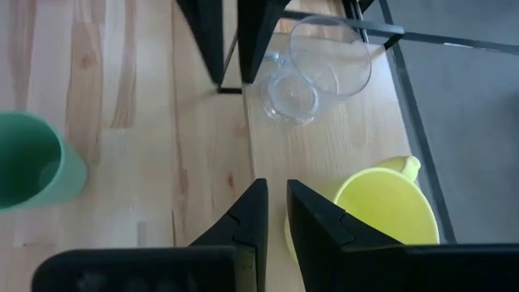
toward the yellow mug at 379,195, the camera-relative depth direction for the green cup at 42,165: closer
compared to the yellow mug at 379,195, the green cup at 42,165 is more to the left in this shot.
